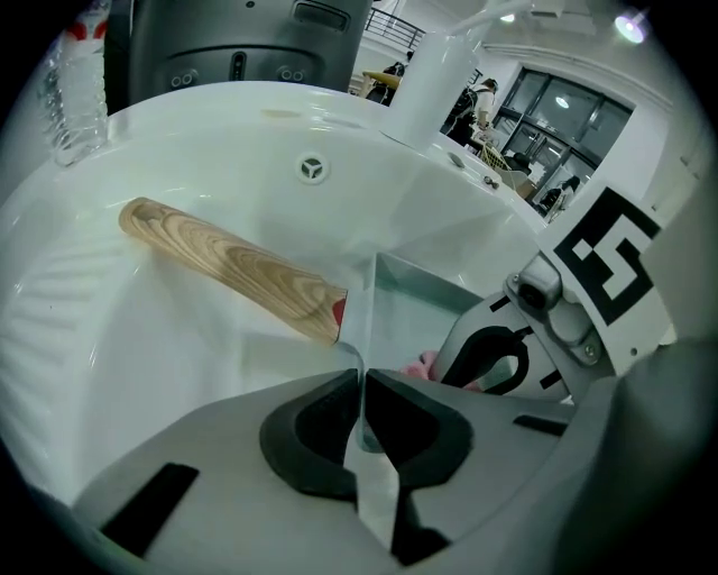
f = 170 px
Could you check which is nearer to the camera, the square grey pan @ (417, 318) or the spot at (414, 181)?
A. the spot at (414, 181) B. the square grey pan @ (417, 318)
A.
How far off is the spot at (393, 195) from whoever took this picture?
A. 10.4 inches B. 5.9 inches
B.
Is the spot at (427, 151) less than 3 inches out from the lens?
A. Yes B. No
B.
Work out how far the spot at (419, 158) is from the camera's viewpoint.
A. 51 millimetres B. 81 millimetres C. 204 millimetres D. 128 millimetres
D.
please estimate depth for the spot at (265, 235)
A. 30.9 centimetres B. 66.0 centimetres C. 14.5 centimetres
C.
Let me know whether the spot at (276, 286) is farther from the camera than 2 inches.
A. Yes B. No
A.
